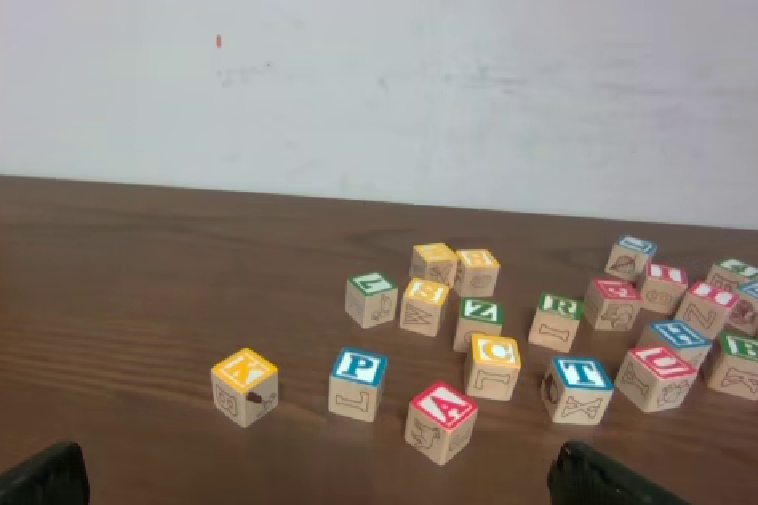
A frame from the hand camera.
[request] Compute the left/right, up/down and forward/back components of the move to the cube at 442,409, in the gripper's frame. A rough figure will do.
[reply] The gripper should go 7cm to the right, 12cm down and 16cm forward.
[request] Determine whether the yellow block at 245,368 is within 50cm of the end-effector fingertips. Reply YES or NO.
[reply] YES.
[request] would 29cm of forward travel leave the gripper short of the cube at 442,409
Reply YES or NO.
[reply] NO.
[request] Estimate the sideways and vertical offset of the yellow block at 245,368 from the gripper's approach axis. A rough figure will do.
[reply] Move 4cm to the left and 11cm down.
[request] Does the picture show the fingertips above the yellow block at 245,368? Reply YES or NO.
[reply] NO.
